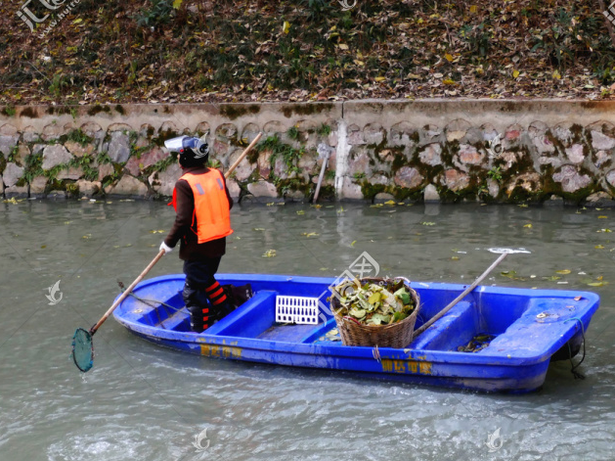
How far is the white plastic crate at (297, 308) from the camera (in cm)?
756.2
